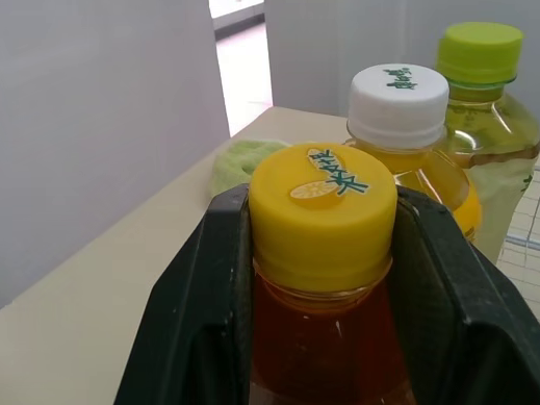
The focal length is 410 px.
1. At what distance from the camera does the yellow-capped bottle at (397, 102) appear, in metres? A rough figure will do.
0.10 metres or so.
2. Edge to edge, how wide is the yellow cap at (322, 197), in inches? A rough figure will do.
Close to 1 inch.
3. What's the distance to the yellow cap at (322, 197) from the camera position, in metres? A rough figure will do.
I'd say 0.08 metres.
